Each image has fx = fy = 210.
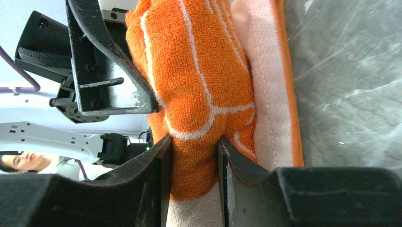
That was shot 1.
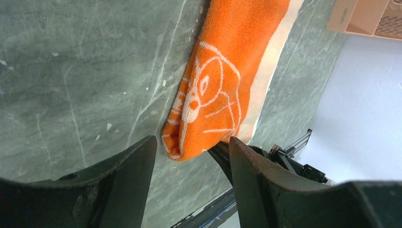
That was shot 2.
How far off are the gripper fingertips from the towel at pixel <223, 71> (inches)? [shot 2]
4.2 inches
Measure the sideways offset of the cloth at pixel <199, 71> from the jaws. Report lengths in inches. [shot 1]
0.1 inches to the right
